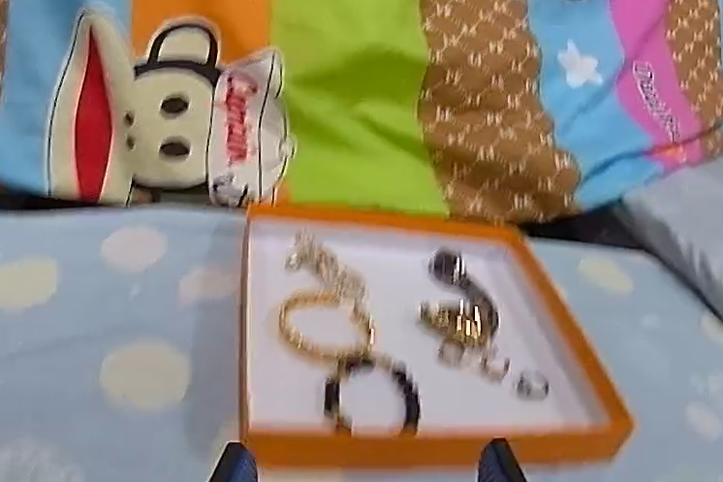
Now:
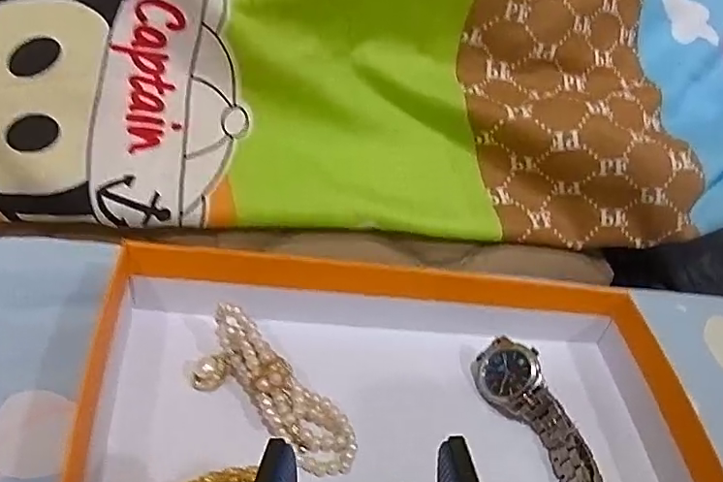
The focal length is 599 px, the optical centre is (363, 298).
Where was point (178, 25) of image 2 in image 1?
[253, 90]
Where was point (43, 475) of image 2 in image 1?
[216, 300]
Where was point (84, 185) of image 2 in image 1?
[206, 182]
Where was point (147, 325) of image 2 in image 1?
[259, 241]
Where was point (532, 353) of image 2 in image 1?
[458, 255]
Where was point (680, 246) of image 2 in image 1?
[575, 220]
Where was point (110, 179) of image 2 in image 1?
[219, 178]
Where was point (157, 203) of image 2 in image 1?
[247, 192]
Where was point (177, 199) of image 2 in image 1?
[258, 190]
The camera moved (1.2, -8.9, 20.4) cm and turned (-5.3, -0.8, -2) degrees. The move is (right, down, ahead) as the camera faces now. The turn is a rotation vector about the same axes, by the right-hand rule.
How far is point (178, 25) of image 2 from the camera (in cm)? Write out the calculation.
Match in image 1: (253, 90)
Lens distortion: too large to triangulate
Estimated depth ≈ 27.0 cm
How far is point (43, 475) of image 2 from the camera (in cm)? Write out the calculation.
Match in image 1: (216, 300)
Lens distortion: too large to triangulate
Estimated depth ≈ 15.5 cm
